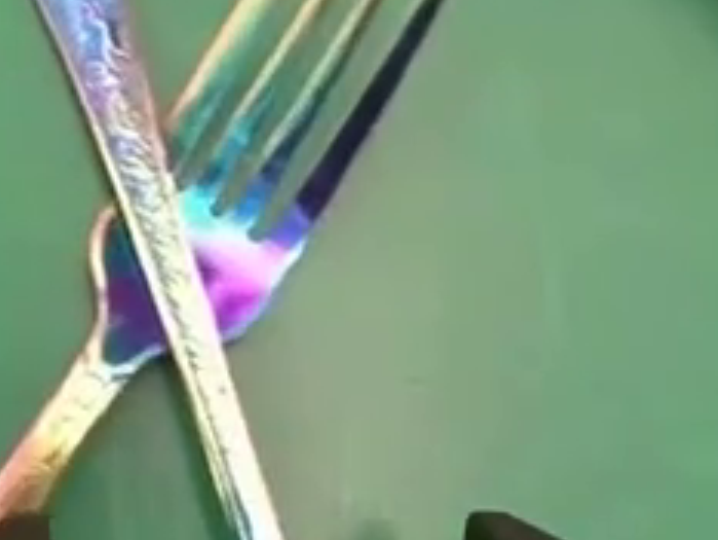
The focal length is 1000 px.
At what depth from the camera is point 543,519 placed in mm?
143

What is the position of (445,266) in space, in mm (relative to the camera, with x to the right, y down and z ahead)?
(12, 0, 151)

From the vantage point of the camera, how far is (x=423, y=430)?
142 millimetres

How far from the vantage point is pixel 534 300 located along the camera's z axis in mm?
153

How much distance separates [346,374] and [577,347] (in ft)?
0.113

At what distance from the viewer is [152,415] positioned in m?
0.132

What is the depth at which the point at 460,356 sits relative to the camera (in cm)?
14.7

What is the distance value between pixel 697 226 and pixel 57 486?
0.102 metres

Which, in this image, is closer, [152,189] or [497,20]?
[152,189]

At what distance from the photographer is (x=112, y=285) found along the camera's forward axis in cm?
13.2

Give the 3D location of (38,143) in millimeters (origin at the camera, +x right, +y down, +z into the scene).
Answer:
(-46, -18, 140)

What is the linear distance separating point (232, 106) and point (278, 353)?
0.117 feet

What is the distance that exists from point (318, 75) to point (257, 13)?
0.013m

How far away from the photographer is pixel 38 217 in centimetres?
13.7

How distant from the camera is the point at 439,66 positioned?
160mm

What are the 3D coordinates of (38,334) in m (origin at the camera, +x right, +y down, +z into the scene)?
(-0.043, 0.008, 0.131)

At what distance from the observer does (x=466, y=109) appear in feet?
0.523

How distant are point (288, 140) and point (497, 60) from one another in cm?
3.7

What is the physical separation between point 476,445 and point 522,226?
34 mm
